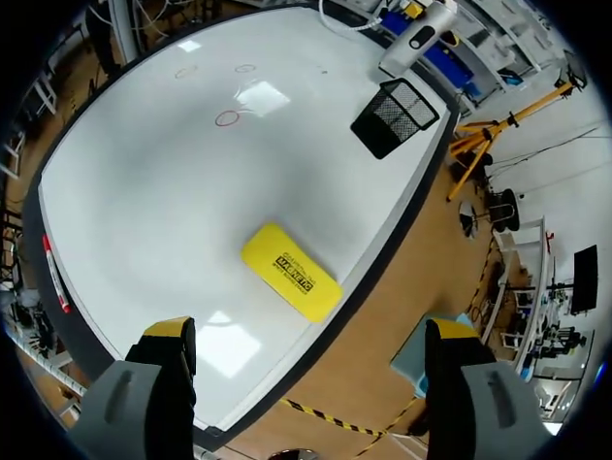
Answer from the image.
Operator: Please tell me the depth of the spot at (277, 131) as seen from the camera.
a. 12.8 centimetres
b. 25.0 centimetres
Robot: b.
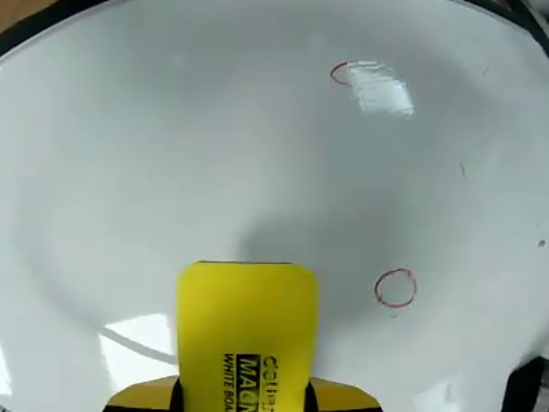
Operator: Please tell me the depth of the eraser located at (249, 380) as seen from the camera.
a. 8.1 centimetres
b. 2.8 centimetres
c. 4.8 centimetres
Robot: a.
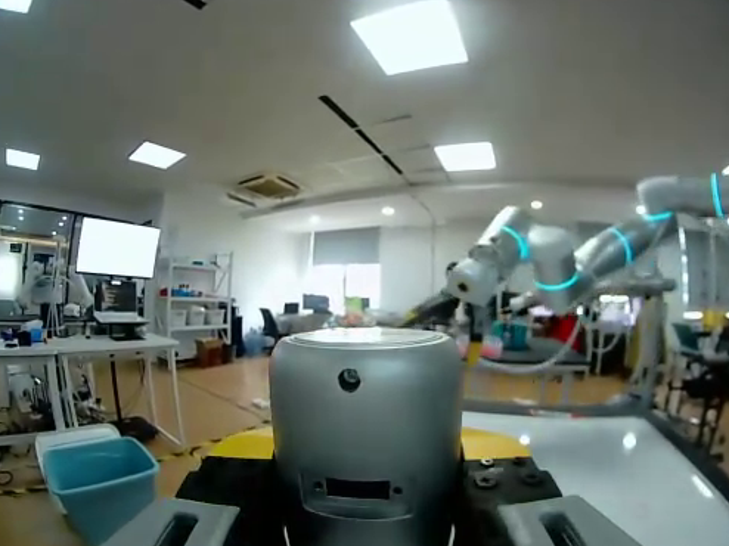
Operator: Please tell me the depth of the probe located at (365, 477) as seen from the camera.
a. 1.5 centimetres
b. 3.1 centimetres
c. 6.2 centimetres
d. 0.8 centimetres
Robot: c.
